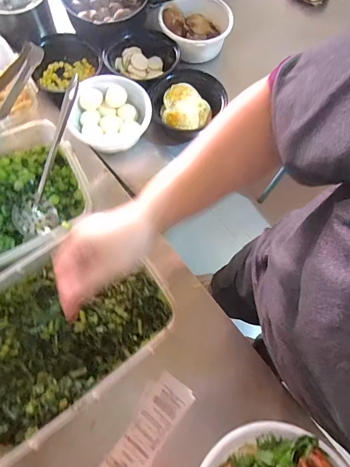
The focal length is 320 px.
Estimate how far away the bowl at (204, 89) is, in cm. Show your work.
Edge pixels: (150, 100), (228, 100)
Actual size across the line of sight ≈ 17.4 cm
Size in the image = 228 - 150 = 78 px
Distance = focal length · actual size / size in the image = 320 · 17.4 / 78 = 71.4 cm
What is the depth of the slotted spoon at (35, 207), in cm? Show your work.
Edge pixels: (79, 81), (14, 226)
Actual size across the line of sight ≈ 27.0 cm
Size in the image = √((79 - 14)² + (226 - 81)²) = 159 px
Distance = focal length · actual size / size in the image = 320 · 27.0 / 159 = 54.3 cm
